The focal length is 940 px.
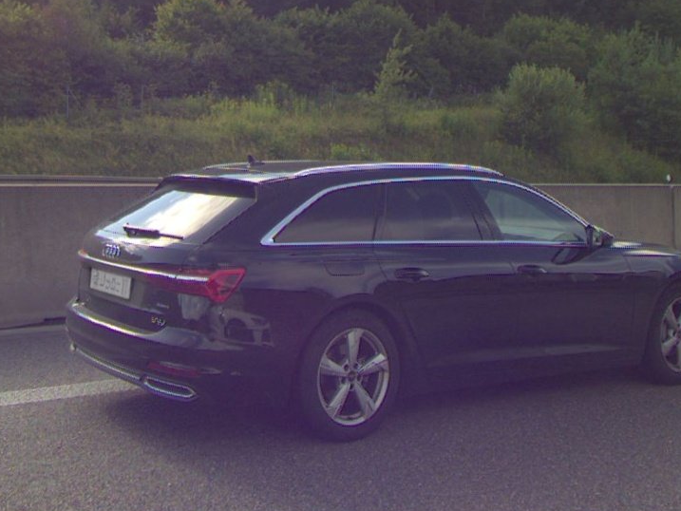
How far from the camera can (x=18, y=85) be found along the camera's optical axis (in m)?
37.4

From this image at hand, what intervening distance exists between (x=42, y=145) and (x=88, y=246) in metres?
27.0

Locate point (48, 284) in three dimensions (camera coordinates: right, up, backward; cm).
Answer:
(-160, -16, -499)

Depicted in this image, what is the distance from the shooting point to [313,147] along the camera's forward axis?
37421mm

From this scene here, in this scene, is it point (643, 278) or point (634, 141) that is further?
point (634, 141)

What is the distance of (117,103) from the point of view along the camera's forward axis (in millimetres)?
38726

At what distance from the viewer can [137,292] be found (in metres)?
4.52

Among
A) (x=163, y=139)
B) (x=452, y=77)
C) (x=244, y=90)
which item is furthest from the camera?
(x=452, y=77)

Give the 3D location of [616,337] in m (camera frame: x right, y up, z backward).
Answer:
(1.77, -0.50, -6.64)

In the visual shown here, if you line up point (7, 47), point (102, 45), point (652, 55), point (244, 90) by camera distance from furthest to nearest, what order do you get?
point (652, 55), point (244, 90), point (102, 45), point (7, 47)

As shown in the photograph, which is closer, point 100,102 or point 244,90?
point 100,102

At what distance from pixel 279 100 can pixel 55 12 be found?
11.3 metres

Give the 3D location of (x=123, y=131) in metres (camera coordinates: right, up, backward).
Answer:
(-7.88, 4.29, -33.16)

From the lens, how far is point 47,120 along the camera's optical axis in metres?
32.3

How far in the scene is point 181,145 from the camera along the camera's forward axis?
3392 cm

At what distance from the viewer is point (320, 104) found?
4403 cm

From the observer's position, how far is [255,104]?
40.3m

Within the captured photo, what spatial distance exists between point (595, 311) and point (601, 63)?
197 ft

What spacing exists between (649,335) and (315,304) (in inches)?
108

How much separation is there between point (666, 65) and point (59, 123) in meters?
34.8

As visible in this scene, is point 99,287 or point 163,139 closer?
point 99,287

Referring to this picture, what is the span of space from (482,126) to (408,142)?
6.72m

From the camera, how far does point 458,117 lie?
46116mm
